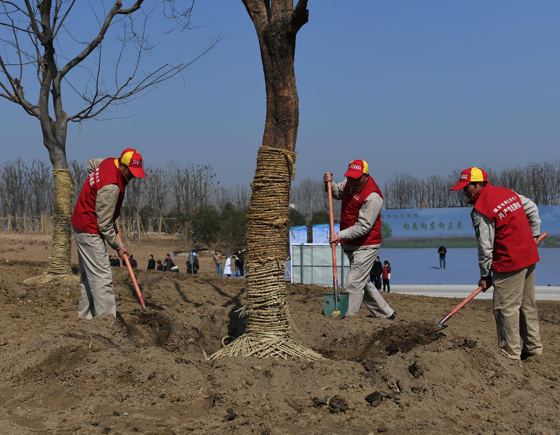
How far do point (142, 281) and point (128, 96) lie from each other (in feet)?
10.2

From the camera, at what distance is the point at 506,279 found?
4.26 meters

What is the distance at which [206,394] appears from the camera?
10.6 feet

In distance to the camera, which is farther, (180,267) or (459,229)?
(459,229)

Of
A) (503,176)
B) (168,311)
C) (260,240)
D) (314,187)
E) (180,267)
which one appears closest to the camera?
(260,240)

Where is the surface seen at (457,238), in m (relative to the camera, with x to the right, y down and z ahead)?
(10.30, 1.24, 29.07)

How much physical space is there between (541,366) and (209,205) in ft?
90.1

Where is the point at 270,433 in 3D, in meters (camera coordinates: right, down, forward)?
(-0.05, 1.12, 2.63)

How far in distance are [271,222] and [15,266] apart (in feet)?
21.1

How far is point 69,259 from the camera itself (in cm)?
710

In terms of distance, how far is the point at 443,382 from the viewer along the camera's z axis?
3.37 metres

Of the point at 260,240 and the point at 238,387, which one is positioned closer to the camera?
the point at 238,387

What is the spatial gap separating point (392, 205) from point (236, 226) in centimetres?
2166

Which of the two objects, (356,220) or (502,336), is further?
(356,220)

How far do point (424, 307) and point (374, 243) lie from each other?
2514mm

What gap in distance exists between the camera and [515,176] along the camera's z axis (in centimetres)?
4156

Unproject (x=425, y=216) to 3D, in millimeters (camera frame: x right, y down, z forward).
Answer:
(8660, -73, 29778)

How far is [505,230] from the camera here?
13.9ft

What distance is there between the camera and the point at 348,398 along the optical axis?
3141 mm

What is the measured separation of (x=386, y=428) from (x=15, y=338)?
120 inches

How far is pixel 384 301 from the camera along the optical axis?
5.45 meters

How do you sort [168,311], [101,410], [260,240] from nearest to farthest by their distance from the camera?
[101,410], [260,240], [168,311]

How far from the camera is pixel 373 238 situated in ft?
17.1
